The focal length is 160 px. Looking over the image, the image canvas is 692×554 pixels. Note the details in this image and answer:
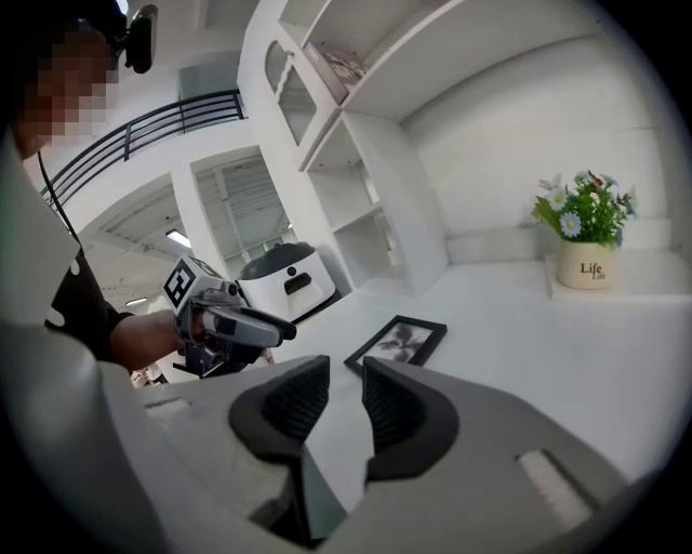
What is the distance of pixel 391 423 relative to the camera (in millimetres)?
71

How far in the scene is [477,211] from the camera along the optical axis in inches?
15.34

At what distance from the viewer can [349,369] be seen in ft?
0.88

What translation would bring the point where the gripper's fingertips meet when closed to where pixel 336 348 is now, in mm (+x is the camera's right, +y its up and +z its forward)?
(-15, -109, 238)

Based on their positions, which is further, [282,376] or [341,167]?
[341,167]

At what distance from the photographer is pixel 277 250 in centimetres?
88.2

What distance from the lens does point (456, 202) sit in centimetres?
42.7

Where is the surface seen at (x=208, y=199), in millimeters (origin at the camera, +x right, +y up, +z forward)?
(-2222, 1231, 2007)

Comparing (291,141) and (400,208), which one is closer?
(400,208)

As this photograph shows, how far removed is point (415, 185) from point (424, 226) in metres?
0.12

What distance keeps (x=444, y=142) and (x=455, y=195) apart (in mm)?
166

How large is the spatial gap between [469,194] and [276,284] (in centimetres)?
92.8

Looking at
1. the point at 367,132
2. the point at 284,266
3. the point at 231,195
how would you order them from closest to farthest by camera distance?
the point at 367,132 → the point at 284,266 → the point at 231,195

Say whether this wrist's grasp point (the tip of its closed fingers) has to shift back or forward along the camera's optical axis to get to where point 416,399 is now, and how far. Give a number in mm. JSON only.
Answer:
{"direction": "back", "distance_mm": 49}

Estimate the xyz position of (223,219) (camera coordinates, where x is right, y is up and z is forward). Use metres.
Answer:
(-2.617, 1.214, 2.876)

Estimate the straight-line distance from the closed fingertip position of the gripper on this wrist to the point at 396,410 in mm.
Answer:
53

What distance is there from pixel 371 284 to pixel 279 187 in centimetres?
148.0

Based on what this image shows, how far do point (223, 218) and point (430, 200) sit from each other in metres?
3.84

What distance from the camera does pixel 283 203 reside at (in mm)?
1553

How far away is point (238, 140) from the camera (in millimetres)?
1323

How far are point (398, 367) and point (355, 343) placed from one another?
0.27 meters

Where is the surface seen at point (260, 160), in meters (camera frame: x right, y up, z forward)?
(-1.226, 1.639, 1.866)

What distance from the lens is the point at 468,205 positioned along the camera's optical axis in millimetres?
402

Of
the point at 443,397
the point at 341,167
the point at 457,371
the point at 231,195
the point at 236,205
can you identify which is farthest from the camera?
the point at 236,205

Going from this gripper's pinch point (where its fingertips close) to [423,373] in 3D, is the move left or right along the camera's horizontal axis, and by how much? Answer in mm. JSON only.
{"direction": "right", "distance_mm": 49}

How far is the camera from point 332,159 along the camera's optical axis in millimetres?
514

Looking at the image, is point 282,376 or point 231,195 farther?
point 231,195
